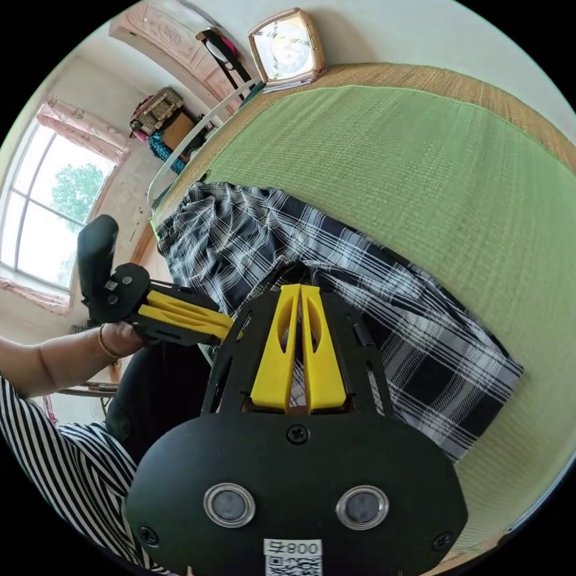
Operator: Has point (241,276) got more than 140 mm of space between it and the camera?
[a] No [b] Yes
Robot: b
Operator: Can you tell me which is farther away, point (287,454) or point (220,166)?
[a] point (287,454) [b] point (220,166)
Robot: b
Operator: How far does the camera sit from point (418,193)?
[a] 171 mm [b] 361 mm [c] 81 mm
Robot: a
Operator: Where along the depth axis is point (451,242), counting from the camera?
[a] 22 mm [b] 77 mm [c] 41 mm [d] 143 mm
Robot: d
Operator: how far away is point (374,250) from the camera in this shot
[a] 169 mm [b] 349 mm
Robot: a
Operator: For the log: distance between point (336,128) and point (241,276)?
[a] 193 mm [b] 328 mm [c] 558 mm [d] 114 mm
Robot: b
